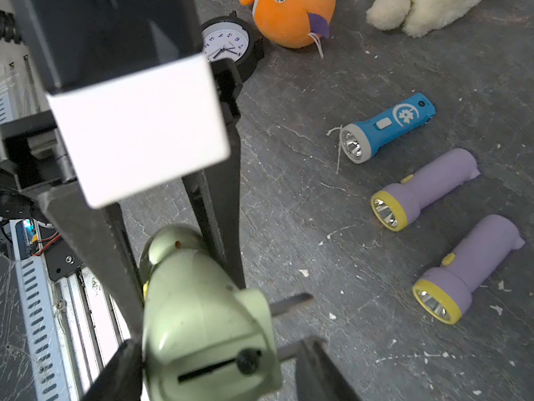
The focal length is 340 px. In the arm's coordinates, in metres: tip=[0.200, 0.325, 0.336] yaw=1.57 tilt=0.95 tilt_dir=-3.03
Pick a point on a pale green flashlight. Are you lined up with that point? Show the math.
Pale green flashlight: at (207, 329)
Spot straight below the gripper: (225, 353)
Offset right in the image ≈ -0.005 m
Offset up in the image ≈ 0.005 m
Image right, in the arm's axes = (cos(yaw), sin(yaw)) = (cos(1.57), sin(1.57)) = (0.001, 1.000)
Image up, in the arm's axes = (-sin(yaw), cos(yaw)) = (-1.000, 0.001)
Move = offset right · image right + offset up · image up = -0.005 · (0.001, 1.000) + 0.005 · (-1.000, 0.001) = (-0.005, -0.005) m
New position = tip + move = (0.200, 0.325) + (-0.005, -0.005) = (0.195, 0.320) m
Distance to move = √((-0.005)² + (-0.005)²) = 0.007 m
Lined up (within 0.02 m)? 0.007 < 0.02, so yes
